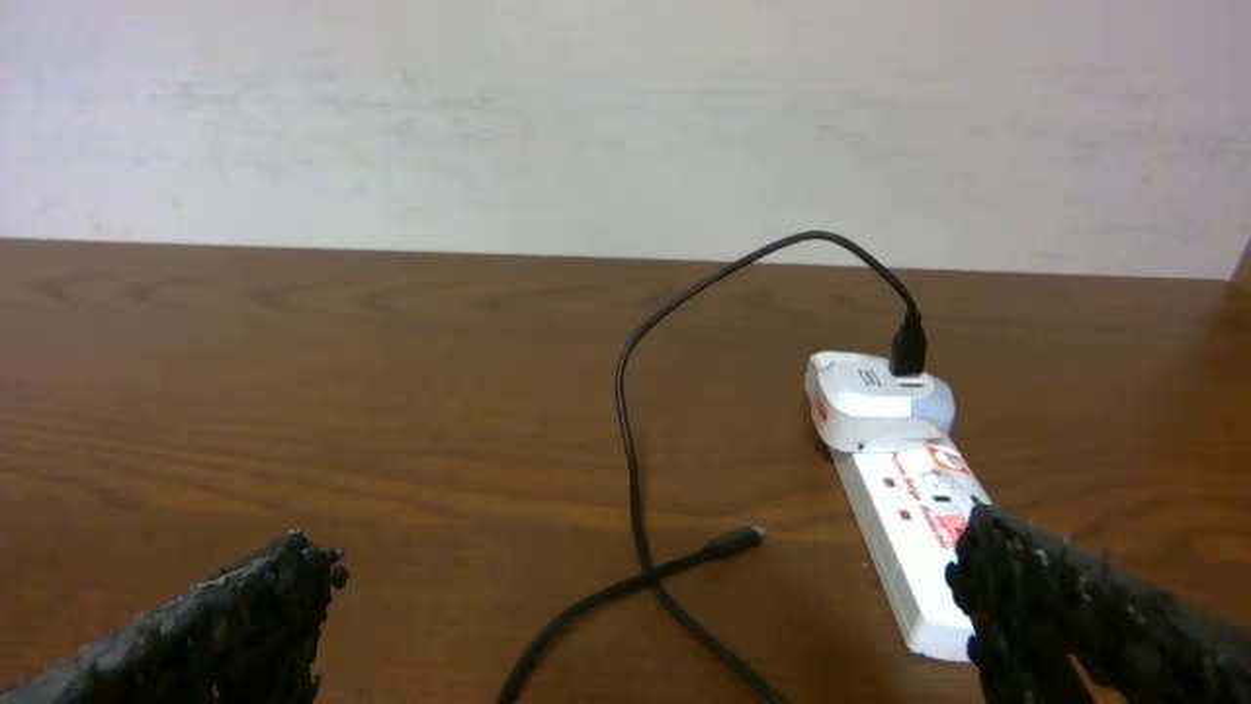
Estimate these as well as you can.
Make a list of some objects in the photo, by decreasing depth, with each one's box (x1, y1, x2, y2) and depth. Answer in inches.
black USB cable: [498, 231, 927, 704]; 13.3 in
white charger adapter: [805, 352, 989, 661]; 11.8 in

